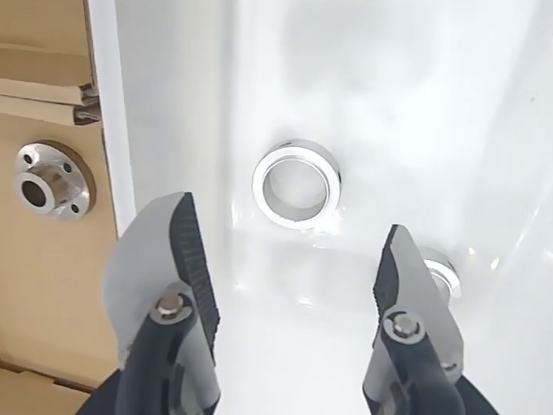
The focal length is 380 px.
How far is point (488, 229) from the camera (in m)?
0.211
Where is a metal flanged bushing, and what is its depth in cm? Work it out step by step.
Pixel: (53, 184)
Edge pixels: (13, 181), (92, 181)
Size in pixels = 92 − 13 = 79 px
Real size ≈ 4.8 cm
Distance from the camera = focal length × real size ÷ size in pixels = 380 × 4.8 ÷ 79 = 23.1 cm
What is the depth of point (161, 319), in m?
0.088
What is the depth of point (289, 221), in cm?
21.8
